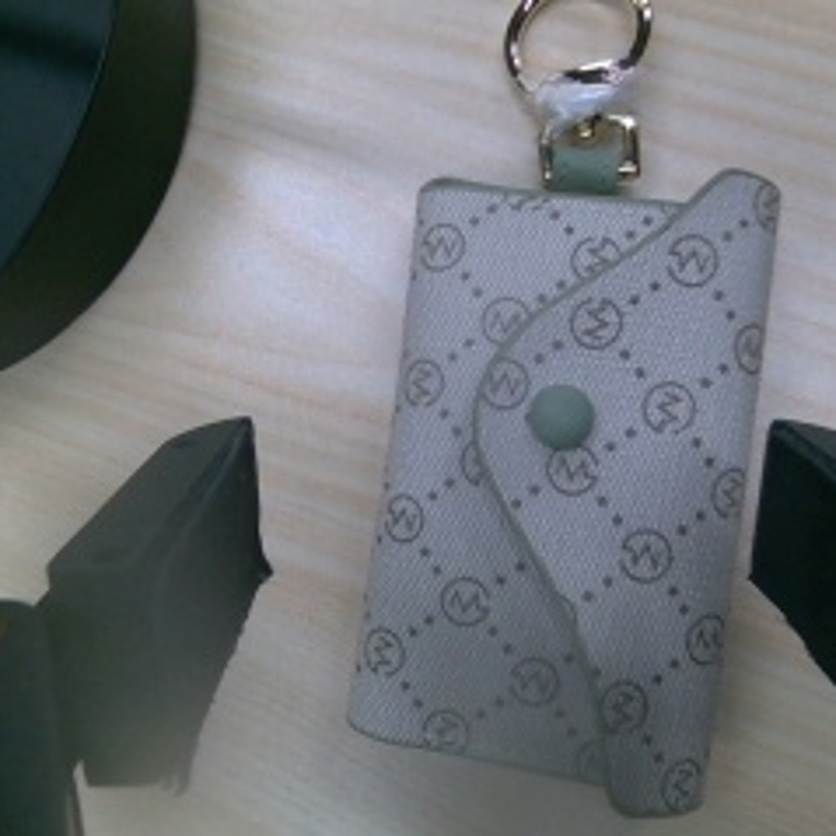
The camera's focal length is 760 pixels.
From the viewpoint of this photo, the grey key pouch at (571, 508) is 12.3cm away.
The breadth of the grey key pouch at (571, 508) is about 6.1cm.
